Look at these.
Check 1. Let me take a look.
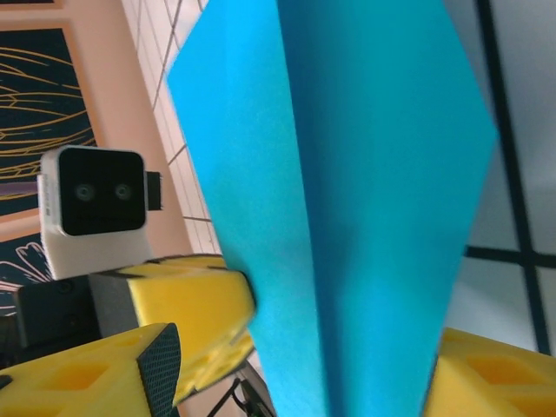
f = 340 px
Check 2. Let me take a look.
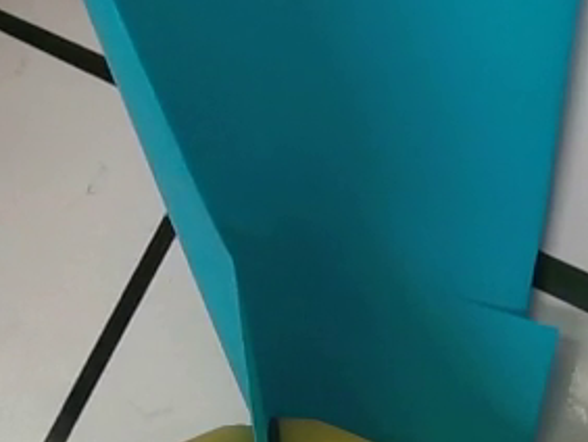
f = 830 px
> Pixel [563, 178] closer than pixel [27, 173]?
yes
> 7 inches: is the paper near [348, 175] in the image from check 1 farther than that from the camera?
no
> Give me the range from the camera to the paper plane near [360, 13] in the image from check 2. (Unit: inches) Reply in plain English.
Approximately 4.4 inches.
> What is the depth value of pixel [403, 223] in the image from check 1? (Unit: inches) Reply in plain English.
Roughly 2.9 inches from the viewpoint.
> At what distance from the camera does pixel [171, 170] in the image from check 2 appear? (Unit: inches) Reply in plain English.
4.8 inches, roughly.
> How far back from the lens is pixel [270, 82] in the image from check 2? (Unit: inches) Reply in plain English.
4.6 inches, roughly.
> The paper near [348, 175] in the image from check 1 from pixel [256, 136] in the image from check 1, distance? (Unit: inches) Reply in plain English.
It's about 1.2 inches.
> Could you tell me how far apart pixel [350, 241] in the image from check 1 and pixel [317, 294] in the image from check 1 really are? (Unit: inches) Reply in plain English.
Around 0.7 inches.
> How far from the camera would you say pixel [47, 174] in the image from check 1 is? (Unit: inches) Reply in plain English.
About 6.2 inches.
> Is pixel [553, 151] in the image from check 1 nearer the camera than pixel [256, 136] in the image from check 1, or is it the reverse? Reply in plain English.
Pixel [553, 151] in the image from check 1, by the look of it.
